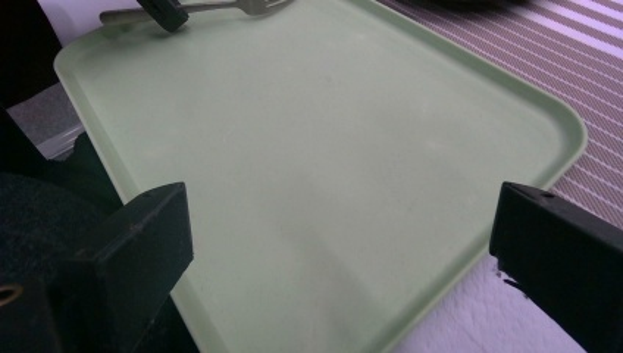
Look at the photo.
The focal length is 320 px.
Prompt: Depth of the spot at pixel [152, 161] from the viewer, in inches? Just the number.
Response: 9.3

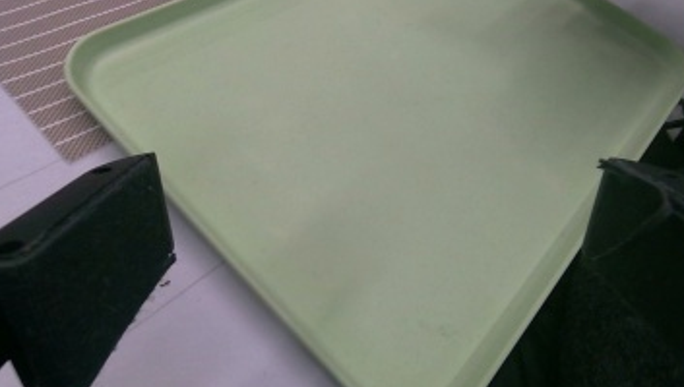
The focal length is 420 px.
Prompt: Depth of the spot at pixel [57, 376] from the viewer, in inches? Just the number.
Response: 2.4

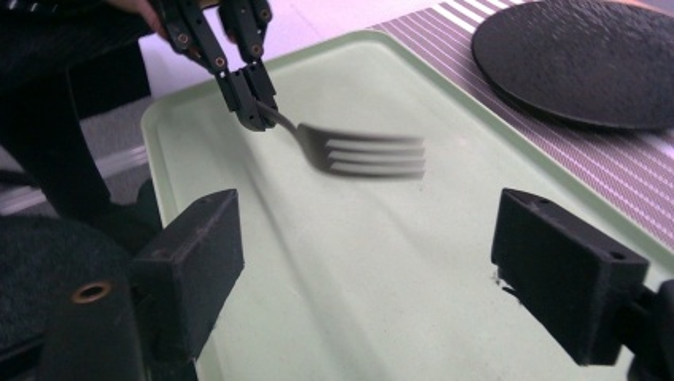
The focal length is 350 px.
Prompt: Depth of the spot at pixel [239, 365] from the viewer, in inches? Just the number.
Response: 7.5

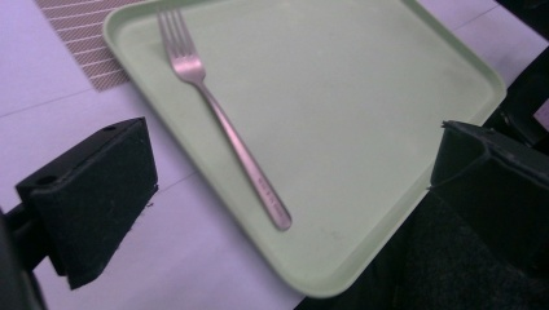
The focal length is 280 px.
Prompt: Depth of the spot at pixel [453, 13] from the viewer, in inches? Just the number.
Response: 16.8

